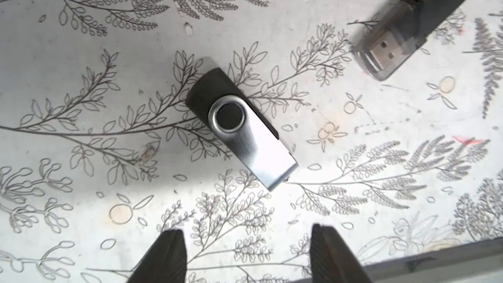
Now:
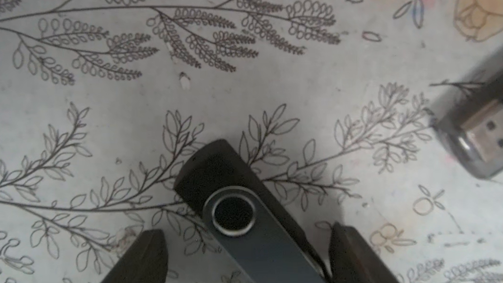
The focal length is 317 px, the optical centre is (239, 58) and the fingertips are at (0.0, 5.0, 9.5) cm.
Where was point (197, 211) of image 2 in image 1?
[203, 119]
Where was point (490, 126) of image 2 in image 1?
[383, 45]
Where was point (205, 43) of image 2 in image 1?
[201, 1]
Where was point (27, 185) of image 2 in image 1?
[68, 117]
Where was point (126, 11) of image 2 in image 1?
out of view
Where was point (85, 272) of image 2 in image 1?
[115, 185]
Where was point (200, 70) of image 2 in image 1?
[199, 20]
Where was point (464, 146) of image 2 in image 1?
[369, 60]
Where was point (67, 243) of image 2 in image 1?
[100, 162]
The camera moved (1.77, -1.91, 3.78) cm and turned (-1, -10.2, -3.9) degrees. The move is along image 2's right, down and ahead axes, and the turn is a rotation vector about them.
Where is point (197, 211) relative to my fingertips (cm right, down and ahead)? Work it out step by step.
In image 1: (203, 119)
Lens distortion: small
Without the rotation = (203, 119) rotated by (1, 10.2, 3.9) degrees = (256, 112)
Shift in y = 112 - 211 = -99 px
Pixels from centre = 112 - 58 = 54 px
Depth = (focal length × move down - pixels from centre × move ahead) / shift = (317 × (-1.91) - 54 × 3.78) / (-99) = (-605.47 - 204.12) / (-99) = -809.59 / (-99) = 8.2 cm
Right of the camera ≈ -1.1 cm
Down from the camera ≈ 3.7 cm
Offset = (right, down, depth) - fingertips = (-1.1, 3.7, 8.2) - (0.0, 5.0, 9.5) = (-1.1, -1.3, -1.3) cm
Would closing now pinch that exact spot? no
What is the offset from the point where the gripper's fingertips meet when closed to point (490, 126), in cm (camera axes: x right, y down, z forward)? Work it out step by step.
In image 1: (383, 45)
Lens distortion: small
Without the rotation = (383, 45) rotated by (1, 10.2, 3.9) degrees = (459, 51)
Shift in y = 51 - 126 = -75 px
Pixels from centre = 51 - 58 = -7 px
Depth = (focal length × move down - pixels from centre × move ahead) / shift = (317 × (-1.91) - (-7) × 3.78) / (-75) = (-605.47 - (-26.46)) / (-75) = -579.01 / (-75) = 7.7 cm
Right of the camera ≈ 6.1 cm
Down from the camera ≈ 1.5 cm
Offset = (right, down, depth) - fingertips = (6.1, 1.5, 7.7) - (0.0, 5.0, 9.5) = (6.1, -3.5, -1.8) cm
Would closing now pinch that exact spot? no
